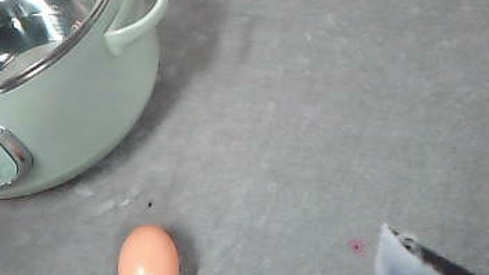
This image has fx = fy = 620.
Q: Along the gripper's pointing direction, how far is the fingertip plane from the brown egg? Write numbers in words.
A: twenty-five centimetres
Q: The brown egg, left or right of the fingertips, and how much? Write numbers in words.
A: left by two centimetres
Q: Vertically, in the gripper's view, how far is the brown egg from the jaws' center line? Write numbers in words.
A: down by sixteen centimetres
